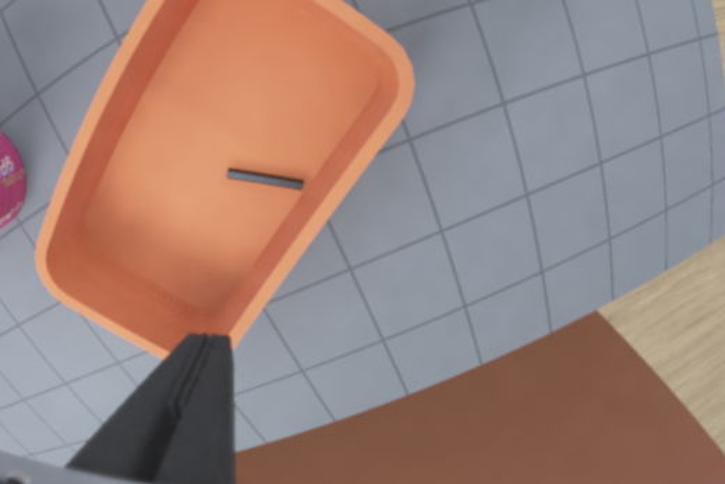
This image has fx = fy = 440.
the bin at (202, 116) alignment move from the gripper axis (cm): 4 to the left, 6 up
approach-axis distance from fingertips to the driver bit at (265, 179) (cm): 13
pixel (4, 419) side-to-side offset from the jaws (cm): 27 to the left
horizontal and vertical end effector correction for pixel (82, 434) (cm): 18 to the left, 19 down
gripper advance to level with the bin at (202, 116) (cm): 13
